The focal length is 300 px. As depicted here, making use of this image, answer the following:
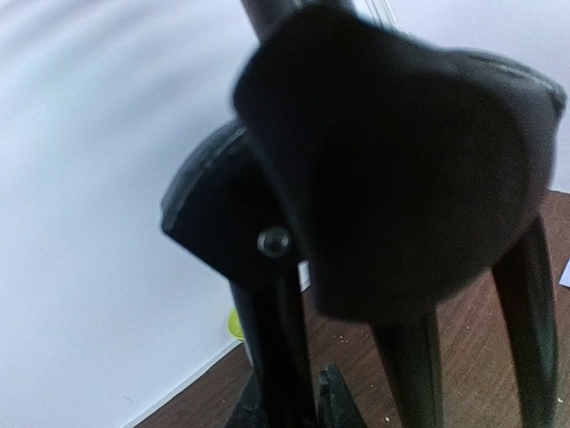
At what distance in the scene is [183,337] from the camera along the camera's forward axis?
0.48m

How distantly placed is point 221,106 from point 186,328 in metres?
0.38

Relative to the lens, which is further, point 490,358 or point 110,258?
point 110,258

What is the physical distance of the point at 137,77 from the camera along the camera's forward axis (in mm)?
375

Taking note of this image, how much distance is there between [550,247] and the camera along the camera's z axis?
0.36 metres

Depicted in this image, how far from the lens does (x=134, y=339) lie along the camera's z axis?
17.34 inches

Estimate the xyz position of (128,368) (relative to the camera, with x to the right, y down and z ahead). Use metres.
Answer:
(-0.293, 0.260, 0.438)

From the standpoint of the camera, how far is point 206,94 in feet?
1.43

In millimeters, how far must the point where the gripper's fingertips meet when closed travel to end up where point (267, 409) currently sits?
30

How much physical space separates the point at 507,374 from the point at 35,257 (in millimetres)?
665

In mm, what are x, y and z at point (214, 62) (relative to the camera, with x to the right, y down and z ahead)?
(-128, -260, 429)

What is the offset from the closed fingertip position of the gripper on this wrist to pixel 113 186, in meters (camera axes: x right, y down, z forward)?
(-0.269, -0.107, 0.299)

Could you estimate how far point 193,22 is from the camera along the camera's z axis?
394mm

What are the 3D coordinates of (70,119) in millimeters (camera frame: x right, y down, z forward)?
(-324, -150, 337)

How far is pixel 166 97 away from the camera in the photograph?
40.5 cm

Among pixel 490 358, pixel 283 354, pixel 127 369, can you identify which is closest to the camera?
pixel 283 354

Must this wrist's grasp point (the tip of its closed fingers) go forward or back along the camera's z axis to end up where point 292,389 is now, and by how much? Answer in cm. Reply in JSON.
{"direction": "back", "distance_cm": 2.5}

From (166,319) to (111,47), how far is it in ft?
1.48

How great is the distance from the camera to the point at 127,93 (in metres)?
0.37

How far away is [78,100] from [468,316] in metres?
0.64

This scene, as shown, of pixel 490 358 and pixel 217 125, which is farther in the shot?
pixel 217 125

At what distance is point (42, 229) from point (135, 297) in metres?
0.19

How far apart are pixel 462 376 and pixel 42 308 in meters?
0.61

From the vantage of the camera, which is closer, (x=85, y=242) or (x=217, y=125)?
(x=85, y=242)

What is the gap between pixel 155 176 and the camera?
42.3 centimetres

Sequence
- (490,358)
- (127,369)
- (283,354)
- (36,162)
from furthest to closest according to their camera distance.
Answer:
(127,369)
(36,162)
(490,358)
(283,354)

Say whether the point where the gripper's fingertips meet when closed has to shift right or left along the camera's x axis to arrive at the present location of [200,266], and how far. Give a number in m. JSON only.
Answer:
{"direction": "left", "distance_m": 0.155}
